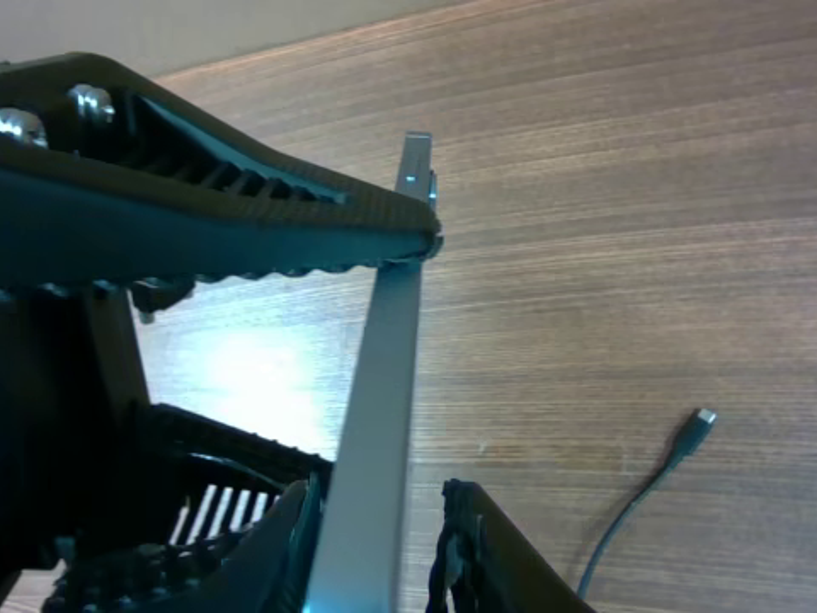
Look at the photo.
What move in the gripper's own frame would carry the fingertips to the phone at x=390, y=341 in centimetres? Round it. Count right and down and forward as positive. 0, -3, 1
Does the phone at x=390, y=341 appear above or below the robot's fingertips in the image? above
